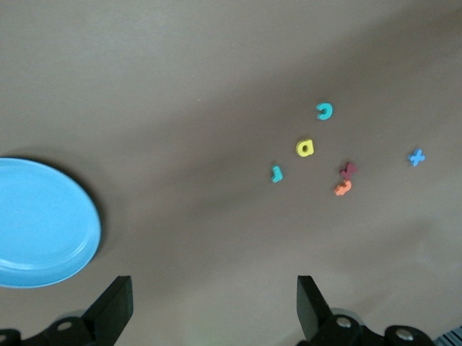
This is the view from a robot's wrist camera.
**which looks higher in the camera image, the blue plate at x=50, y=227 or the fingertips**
The blue plate at x=50, y=227.

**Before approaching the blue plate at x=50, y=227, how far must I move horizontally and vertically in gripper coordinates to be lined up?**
253 mm to the left, 32 mm down.

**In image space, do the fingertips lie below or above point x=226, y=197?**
Below.

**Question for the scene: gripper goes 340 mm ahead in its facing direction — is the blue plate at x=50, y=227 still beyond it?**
Nope.

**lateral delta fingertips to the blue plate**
253 mm to the left.

